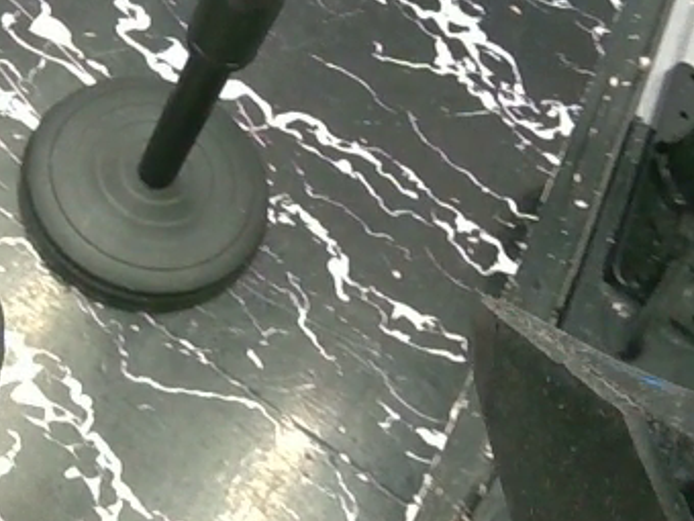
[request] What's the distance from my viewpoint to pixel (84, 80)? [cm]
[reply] 35.5 centimeters from the camera.
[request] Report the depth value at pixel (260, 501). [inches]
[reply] Roughly 12.4 inches.
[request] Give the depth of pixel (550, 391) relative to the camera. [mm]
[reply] Pixel (550, 391) sits about 120 millimeters away.
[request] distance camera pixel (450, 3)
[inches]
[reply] 19.2 inches or so.
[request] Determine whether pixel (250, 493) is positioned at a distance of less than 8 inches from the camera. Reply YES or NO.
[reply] NO
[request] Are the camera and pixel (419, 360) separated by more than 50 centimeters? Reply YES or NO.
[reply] NO
